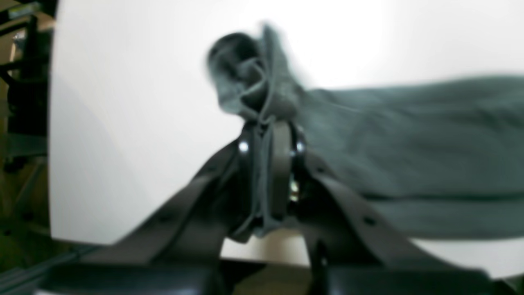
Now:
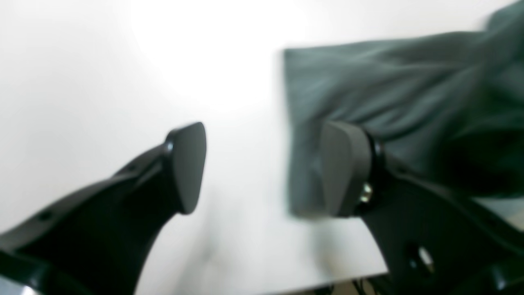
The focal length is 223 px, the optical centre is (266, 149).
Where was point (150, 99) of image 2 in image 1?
[307, 80]
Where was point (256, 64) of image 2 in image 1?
[410, 55]
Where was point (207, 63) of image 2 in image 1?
[362, 52]
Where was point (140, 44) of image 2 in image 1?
[306, 33]
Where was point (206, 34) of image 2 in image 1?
[366, 26]
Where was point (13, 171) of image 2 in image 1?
[200, 124]
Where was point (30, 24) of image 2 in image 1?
[228, 16]
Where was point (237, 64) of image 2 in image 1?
[391, 54]
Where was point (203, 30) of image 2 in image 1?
[363, 22]
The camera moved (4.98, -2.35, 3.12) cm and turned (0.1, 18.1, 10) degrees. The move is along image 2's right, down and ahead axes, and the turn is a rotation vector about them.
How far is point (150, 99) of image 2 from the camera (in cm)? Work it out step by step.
Match in image 1: (307, 80)
Lens distortion: small
Without the rotation = (307, 80) rotated by (-0.1, -18.1, -10) degrees = (224, 80)
Parallax in x = 224 − 150 = 74 px
Pixels from centre = 224 − 266 = -42 px
Depth = (focal length × move right − pixels from centre × move ahead) ÷ parallax = (223 × 4.98 − (-42) × 3.12) ÷ 74 = (1110.54 − (-131.04)) ÷ 74 = 1241.58 ÷ 74 = 16.8 cm
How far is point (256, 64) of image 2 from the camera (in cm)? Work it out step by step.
Match in image 1: (410, 55)
Lens distortion: small
Without the rotation = (410, 55) rotated by (-0.1, -18.1, -10) degrees = (310, 52)
Parallax in x = 310 − 256 = 54 px
Pixels from centre = 310 − 266 = 44 px
Depth = (focal length × move right − pixels from centre × move ahead) ÷ parallax = (223 × 4.98 − 44 × 3.12) ÷ 54 = (1110.54 − 137.28) ÷ 54 = 973.26 ÷ 54 = 18.0 cm
